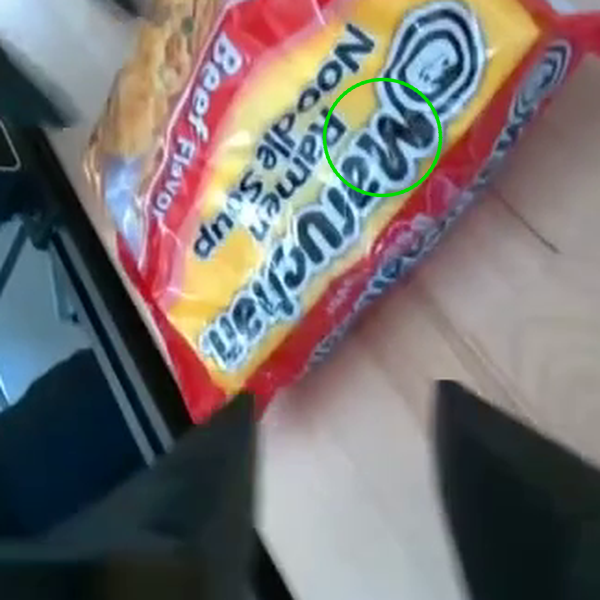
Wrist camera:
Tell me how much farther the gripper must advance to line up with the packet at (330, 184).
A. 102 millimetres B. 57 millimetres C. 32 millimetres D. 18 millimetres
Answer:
C
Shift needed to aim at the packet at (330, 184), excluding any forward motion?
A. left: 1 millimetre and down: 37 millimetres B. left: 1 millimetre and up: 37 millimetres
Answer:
B
